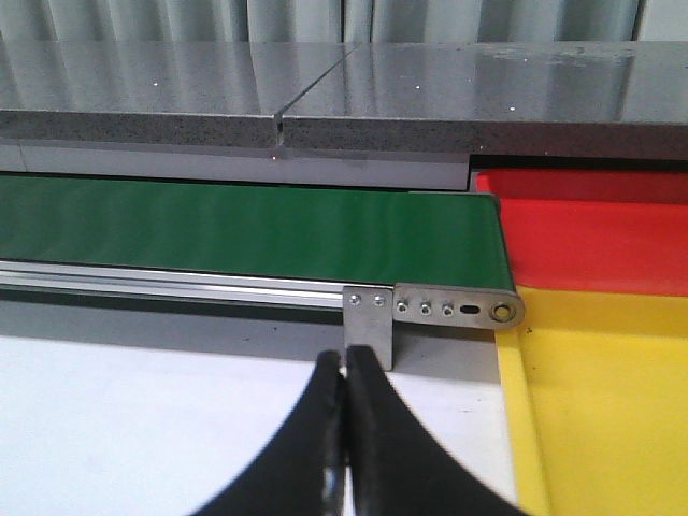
fingertip advance needed to reach the yellow tray located at x=593, y=366 ... 0.216 m
remaining stroke from the jaw tips to the bare long green belt located at x=120, y=237 ... 0.286 m
the bare long green belt located at x=120, y=237 offset from gripper (L/R) ... left 0.174 m
the yellow tray located at x=593, y=366 left or right of hand ... right
